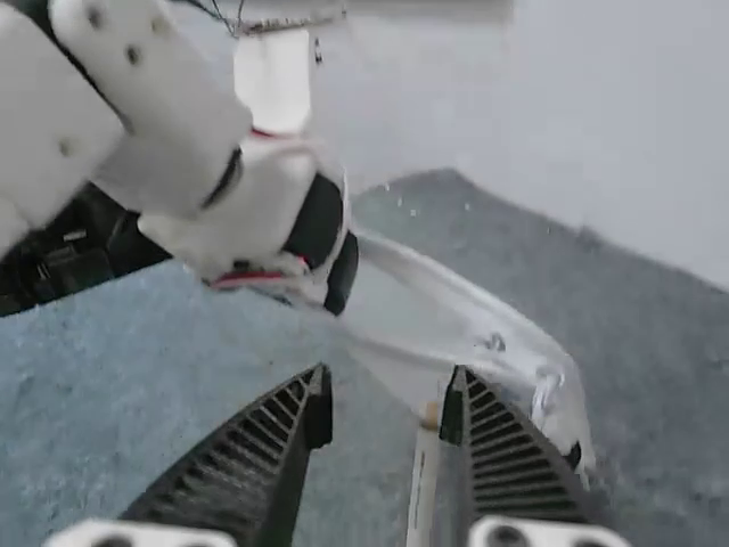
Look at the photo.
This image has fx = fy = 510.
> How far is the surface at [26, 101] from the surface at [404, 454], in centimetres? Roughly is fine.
29 cm
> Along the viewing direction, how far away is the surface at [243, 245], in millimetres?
195 mm
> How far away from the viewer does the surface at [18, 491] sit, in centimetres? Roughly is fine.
35 cm
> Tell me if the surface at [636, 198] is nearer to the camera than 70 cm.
yes
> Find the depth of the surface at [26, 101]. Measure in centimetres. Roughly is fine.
11 cm
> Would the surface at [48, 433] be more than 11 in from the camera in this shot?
yes
